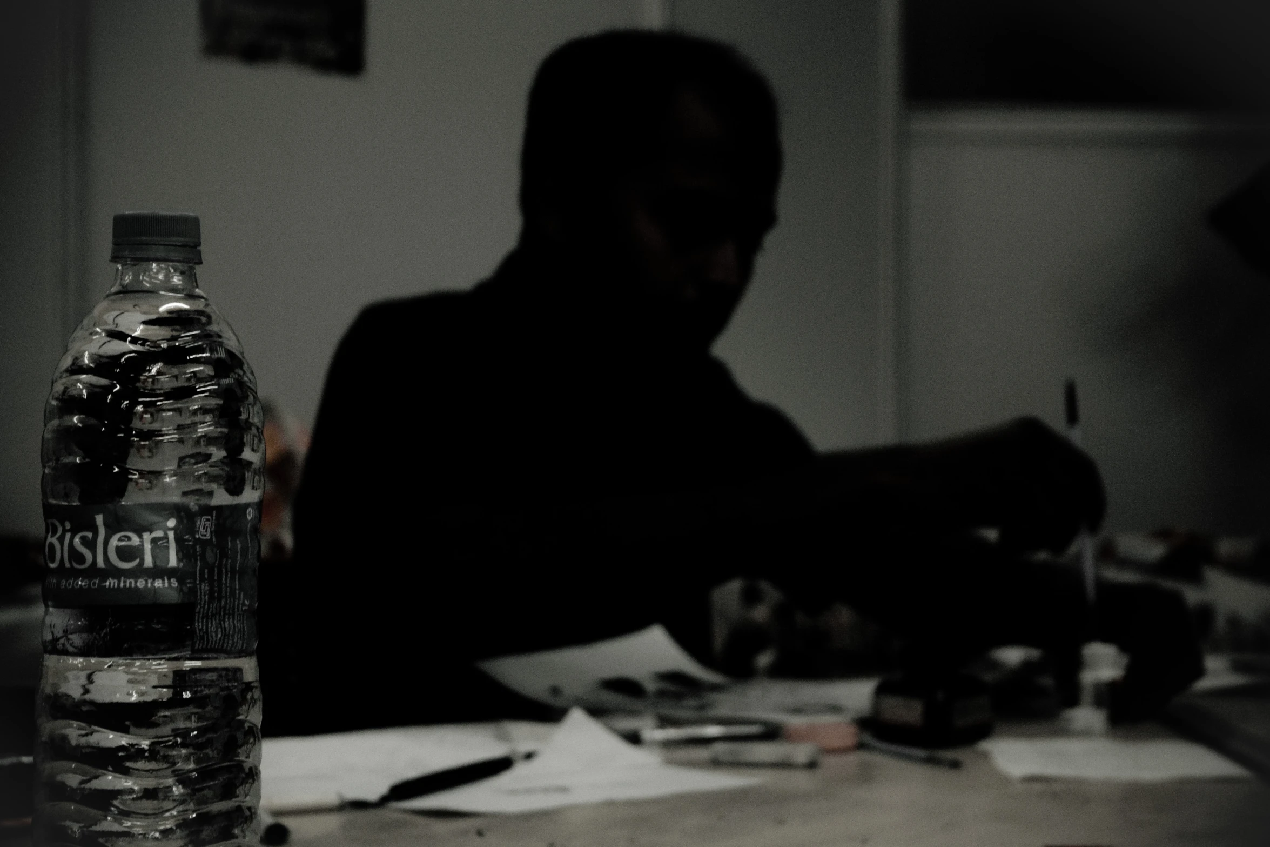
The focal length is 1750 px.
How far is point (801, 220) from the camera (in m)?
1.138
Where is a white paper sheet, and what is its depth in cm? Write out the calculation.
Position in the image: (670, 682)
Edge pixels: (483, 663), (867, 701)
Apparent size = √((867 - 483)² + (701 - 663)²) = 386 px
Physical size ≈ 22.7 cm
Depth = focal length · physical size / apparent size = 1750 · 22.7 / 386 = 102.9 cm
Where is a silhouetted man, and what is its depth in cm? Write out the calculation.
Position in the image: (630, 438)
Edge pixels: (319, 432), (1094, 470)
Apparent size = √((1094 - 319)² + (470 - 432)²) = 776 px
Physical size ≈ 48.7 cm
Depth = focal length · physical size / apparent size = 1750 · 48.7 / 776 = 109.8 cm
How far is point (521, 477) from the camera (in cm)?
110.2
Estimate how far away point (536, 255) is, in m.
1.101
